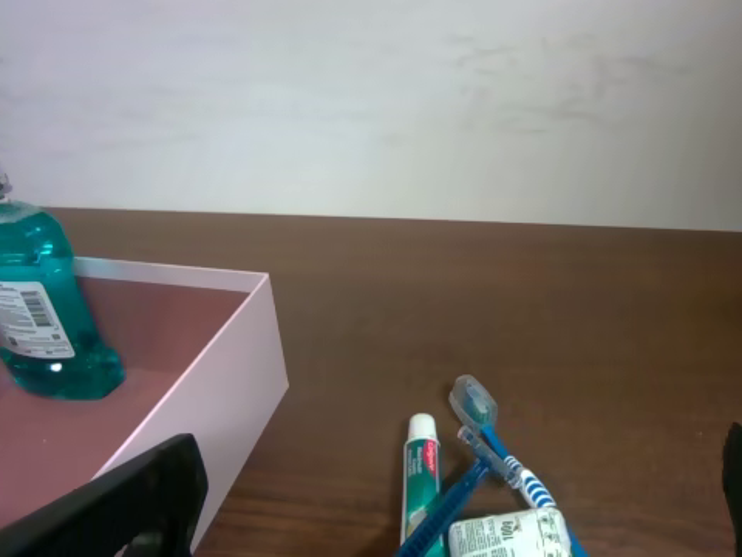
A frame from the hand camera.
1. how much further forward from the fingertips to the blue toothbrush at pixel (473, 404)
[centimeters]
It's 18 cm.
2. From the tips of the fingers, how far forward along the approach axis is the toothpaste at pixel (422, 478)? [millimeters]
Around 126 mm to go.
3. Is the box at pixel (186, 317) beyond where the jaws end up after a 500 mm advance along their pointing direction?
No
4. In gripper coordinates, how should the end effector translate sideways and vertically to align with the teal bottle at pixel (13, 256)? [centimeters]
Go 24 cm left and 3 cm down.
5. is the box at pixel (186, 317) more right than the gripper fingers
No
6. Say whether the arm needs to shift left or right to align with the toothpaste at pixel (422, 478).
From what I can see, left.
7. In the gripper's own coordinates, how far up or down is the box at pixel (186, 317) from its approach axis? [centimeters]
You'd move 9 cm down.
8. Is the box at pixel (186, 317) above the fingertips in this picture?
Yes.
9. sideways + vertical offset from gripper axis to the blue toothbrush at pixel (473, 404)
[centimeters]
Move 2 cm right and 13 cm down.
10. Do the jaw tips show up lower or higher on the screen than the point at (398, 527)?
The jaw tips are higher in the picture.
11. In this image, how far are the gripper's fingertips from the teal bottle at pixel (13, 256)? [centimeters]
The gap is 31 cm.
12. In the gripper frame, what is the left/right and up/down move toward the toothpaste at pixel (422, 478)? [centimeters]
Shift 1 cm left and 14 cm down.
